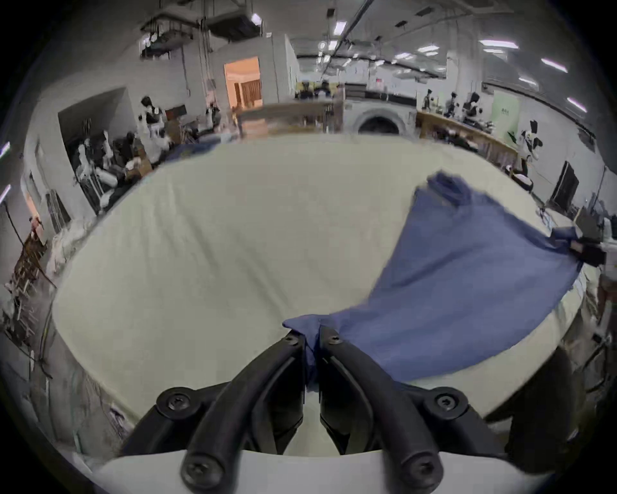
Input: So how far away from us is the spot at (419, 119) in this picture?
Options: 85.3 inches | 41.9 inches
Output: 41.9 inches
Input: what depth is the spot at (230, 165) at
Options: 12.7 inches | 5.1 inches | 8.0 inches | 20.2 inches
Output: 20.2 inches
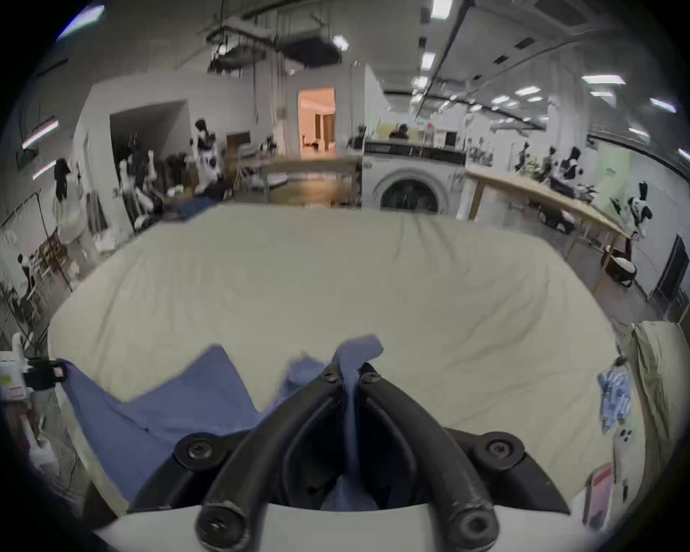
Input: So how far away from us is the spot at (285, 146) in this picture?
Options: 212.0 inches | 130.7 inches
Output: 212.0 inches
Input: what depth is the spot at (339, 273) at
Options: 8.4 inches | 40.5 inches | 88.9 inches | 18.4 inches
Output: 18.4 inches
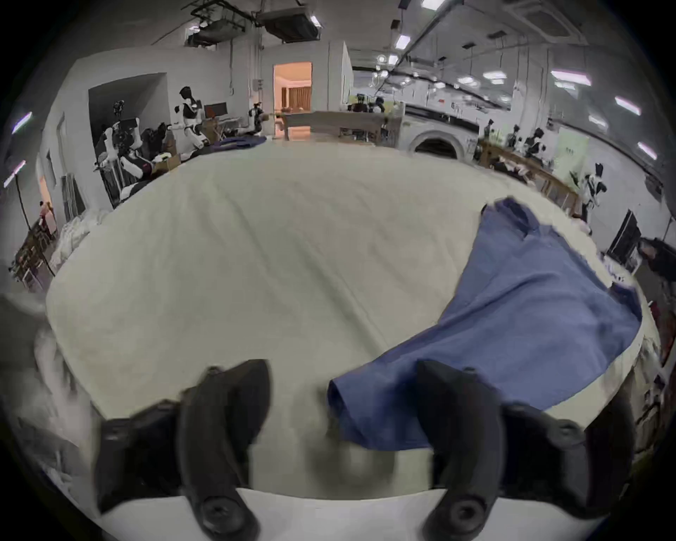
Input: So how far away from us is the spot at (287, 392) in this picture?
Options: 8.3 inches | 4.7 inches | 14.5 inches
Output: 4.7 inches
Input: what depth is the spot at (215, 298) at
Options: 6.5 inches | 10.1 inches | 4.2 inches
Output: 6.5 inches
